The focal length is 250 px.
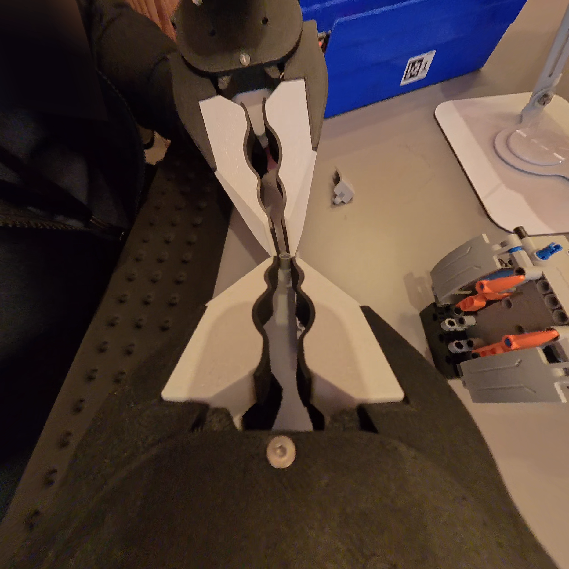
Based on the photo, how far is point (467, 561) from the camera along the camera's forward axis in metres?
0.038

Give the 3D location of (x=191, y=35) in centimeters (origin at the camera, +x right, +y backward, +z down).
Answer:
(-5.3, -13.9, -14.2)

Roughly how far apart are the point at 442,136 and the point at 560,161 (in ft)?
0.401

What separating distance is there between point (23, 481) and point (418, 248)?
0.359 metres

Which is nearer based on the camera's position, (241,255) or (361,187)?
(241,255)

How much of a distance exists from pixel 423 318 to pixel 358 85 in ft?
1.002

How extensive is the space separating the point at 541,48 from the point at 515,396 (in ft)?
1.887

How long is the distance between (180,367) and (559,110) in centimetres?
51.3

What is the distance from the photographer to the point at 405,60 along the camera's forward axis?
1.017 ft

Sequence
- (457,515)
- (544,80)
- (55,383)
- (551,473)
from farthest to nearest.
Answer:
(544,80)
(55,383)
(551,473)
(457,515)

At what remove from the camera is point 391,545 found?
39 millimetres

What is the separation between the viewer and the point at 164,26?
1.665ft

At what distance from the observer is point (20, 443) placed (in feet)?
0.825

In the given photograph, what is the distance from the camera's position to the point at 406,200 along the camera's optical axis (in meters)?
0.273

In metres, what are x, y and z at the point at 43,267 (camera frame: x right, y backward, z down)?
(-0.182, -0.186, -0.013)

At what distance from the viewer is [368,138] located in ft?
1.053

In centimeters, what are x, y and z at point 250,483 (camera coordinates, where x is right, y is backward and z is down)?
(-0.6, -4.5, 3.6)

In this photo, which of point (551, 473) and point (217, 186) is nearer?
point (551, 473)

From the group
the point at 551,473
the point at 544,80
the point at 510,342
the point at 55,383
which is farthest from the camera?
the point at 544,80

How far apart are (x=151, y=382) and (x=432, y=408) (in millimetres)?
73

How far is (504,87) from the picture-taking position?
1.140 feet

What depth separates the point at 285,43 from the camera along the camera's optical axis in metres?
0.137

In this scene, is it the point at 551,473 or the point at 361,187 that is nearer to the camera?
the point at 551,473
